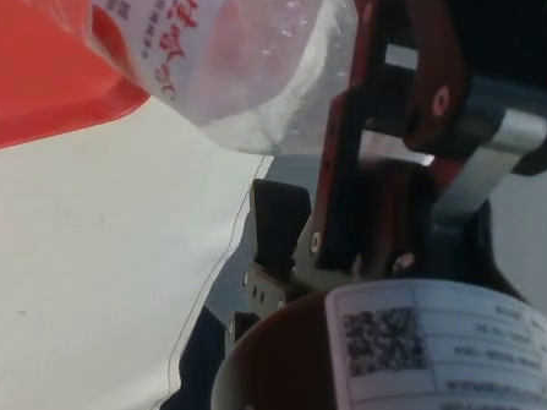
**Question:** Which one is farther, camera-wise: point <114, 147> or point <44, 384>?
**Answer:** Point <44, 384> sits farther back.

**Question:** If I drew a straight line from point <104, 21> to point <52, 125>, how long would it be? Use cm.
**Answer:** It's about 19.1 cm.

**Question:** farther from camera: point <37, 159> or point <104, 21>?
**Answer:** The more distant is point <37, 159>.

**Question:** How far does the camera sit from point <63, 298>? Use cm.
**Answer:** 57.5 cm or so.

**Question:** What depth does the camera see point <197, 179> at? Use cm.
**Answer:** It's roughly 63.6 cm from the lens.

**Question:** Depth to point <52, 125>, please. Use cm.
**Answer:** Looks like 42.1 cm.

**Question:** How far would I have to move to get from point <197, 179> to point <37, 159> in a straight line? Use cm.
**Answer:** I get 20.1 cm.

